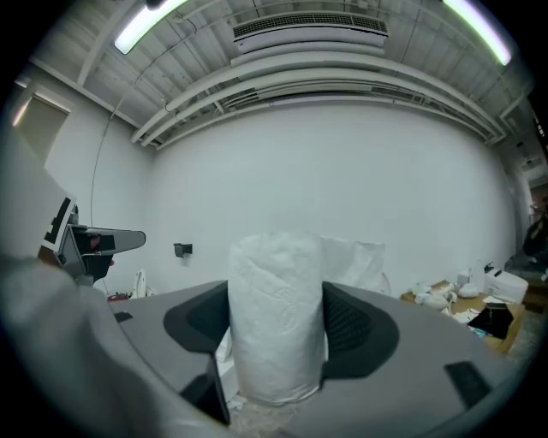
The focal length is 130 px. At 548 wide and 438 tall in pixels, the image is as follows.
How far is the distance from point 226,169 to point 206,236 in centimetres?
66.8

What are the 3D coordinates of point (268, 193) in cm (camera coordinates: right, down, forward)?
(-5.8, -20.2, 103.8)

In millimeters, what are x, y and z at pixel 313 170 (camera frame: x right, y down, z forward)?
(307, -385, 982)

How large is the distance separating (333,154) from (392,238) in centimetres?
81.9

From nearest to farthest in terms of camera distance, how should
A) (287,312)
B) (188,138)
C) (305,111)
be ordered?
(287,312)
(305,111)
(188,138)

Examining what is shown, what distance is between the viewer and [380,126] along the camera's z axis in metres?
0.891

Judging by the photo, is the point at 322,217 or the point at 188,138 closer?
the point at 322,217

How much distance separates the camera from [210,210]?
115.2 centimetres

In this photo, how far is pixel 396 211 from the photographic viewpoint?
2.610ft

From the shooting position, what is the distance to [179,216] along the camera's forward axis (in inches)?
48.96

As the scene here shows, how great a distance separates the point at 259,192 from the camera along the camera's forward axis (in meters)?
1.057

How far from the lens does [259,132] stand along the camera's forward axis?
1.151 metres

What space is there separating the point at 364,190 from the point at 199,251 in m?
1.534

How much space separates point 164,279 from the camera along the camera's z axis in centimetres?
119.9

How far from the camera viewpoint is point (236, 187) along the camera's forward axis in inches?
43.93

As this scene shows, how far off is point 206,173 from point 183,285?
4.030 ft

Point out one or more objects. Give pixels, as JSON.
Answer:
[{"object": "new toilet paper roll", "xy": [276, 312]}]

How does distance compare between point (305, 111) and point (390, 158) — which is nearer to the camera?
point (390, 158)
